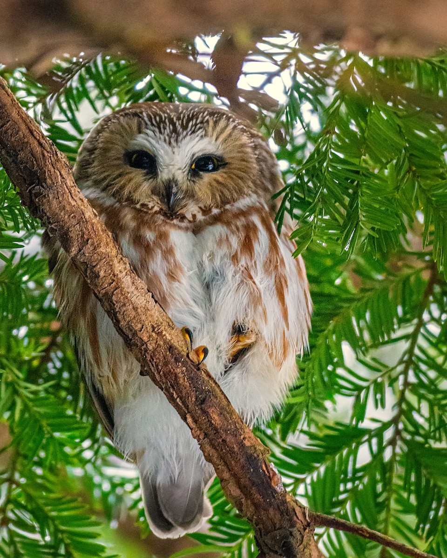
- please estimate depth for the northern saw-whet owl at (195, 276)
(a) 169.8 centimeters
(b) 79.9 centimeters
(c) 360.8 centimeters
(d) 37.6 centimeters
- d
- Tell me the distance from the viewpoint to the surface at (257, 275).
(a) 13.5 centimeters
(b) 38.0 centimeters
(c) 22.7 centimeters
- b
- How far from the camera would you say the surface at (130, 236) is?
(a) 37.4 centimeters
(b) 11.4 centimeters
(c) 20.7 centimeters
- a
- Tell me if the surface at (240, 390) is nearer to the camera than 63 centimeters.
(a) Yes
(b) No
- a
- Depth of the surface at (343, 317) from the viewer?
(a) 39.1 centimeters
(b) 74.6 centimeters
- a
